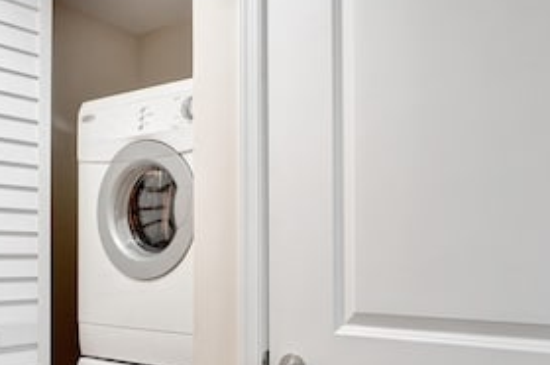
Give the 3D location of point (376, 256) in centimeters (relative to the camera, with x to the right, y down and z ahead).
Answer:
(19, 14, 118)

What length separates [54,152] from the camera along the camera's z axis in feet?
7.54

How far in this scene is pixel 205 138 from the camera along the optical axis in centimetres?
150

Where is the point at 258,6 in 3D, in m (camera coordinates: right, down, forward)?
(-0.04, -0.37, 1.37)

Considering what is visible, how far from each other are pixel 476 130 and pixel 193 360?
2.91 ft

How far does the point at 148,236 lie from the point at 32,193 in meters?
0.39

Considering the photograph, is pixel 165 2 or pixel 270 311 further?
pixel 165 2

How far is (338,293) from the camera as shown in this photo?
1.22m

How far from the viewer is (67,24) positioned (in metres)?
2.35

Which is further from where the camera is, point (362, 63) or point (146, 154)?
point (146, 154)

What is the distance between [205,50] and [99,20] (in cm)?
102

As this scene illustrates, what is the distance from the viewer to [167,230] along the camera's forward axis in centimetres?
176

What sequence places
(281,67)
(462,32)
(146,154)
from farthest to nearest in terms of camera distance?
(146,154) → (281,67) → (462,32)

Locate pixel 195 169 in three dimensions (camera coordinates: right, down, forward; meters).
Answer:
(-0.20, -0.03, 1.51)

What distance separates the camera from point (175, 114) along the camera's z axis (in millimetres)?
1711

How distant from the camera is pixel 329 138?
4.11 feet

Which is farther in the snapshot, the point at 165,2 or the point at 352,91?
the point at 165,2

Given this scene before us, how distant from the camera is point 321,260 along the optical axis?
4.08ft

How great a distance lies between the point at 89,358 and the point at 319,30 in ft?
4.01

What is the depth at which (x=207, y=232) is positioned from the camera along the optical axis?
1475mm

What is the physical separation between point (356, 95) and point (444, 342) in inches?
19.6

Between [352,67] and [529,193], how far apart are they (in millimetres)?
417

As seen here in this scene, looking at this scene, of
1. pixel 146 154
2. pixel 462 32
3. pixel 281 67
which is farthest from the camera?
pixel 146 154
